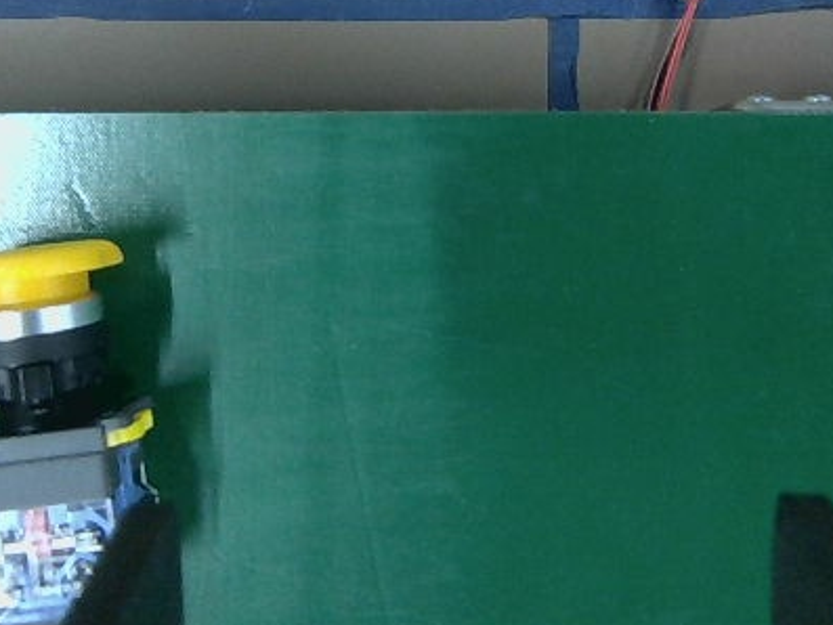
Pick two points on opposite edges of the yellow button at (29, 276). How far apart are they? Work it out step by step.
Actual size ≈ 1.3 cm
Edges: (26, 248), (33, 304)
Size in the image = √((33 - 26)² + (304 - 248)²) = 56 px
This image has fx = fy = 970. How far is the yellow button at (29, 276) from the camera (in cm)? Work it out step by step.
Depth = focal length · actual size / size in the image = 970 · 1.3 / 56 = 22.5 cm
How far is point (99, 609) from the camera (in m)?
0.12
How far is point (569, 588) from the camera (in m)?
0.23
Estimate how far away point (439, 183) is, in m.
0.23
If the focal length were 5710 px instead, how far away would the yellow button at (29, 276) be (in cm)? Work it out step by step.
Depth = focal length · actual size / size in the image = 5710 · 1.3 / 56 = 132.6 cm
